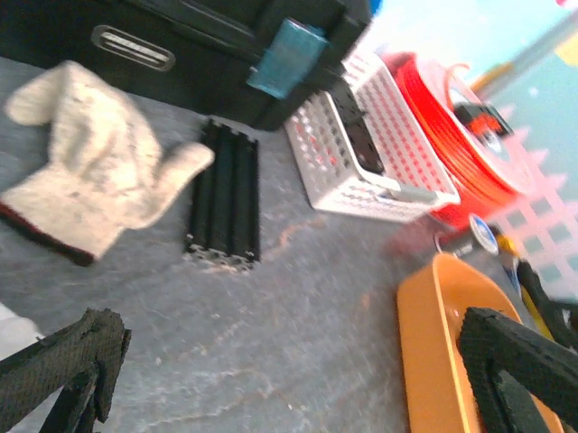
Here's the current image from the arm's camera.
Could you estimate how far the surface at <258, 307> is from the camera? From the lens, the surface at <258, 307> is about 29.8 cm away.
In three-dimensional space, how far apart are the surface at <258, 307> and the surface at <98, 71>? The actual distance between the surface at <258, 307> and the surface at <98, 71> is close to 25.1 cm.
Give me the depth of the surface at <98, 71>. The surface at <98, 71> lies at roughly 31.0 cm from the camera.
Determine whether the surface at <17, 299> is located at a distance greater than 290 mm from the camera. No
